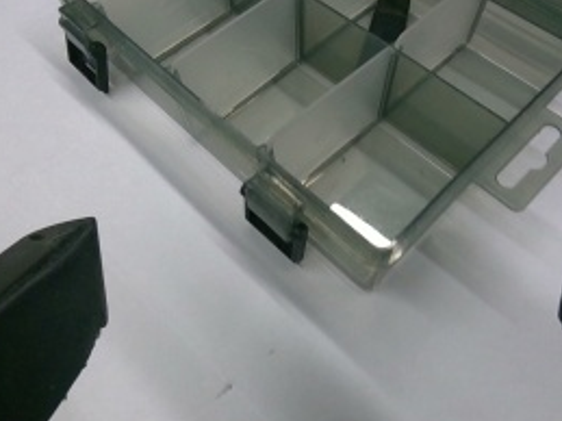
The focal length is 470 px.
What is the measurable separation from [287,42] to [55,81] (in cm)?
11.0

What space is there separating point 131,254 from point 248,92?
8.4cm

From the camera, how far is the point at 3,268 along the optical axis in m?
0.07

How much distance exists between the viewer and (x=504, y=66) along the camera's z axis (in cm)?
21.1

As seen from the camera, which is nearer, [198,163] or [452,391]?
[452,391]

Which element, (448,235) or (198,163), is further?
(198,163)

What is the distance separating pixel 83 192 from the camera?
0.630 feet

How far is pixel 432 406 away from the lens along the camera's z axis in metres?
0.15

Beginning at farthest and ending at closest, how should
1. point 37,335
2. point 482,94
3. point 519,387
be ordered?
point 482,94 → point 519,387 → point 37,335

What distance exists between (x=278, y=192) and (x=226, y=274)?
44 mm

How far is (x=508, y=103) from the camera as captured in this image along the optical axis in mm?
202

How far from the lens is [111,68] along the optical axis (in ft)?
0.73

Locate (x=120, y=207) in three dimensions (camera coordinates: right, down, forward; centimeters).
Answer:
(-6.3, -0.1, 18.8)

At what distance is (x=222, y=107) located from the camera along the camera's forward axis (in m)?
0.20

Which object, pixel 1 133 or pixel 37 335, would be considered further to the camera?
pixel 1 133

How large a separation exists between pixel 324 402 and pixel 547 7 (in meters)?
0.17

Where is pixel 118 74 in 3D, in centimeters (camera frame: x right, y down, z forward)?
(-7.5, -6.3, 22.0)

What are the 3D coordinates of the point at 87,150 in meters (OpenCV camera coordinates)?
(-0.082, -0.025, 0.202)

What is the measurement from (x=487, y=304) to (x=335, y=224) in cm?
6.9

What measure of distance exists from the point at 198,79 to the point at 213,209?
5.0 centimetres

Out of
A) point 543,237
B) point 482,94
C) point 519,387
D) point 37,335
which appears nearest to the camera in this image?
point 37,335

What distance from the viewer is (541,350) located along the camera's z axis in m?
0.15

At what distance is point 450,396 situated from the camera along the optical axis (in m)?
0.15
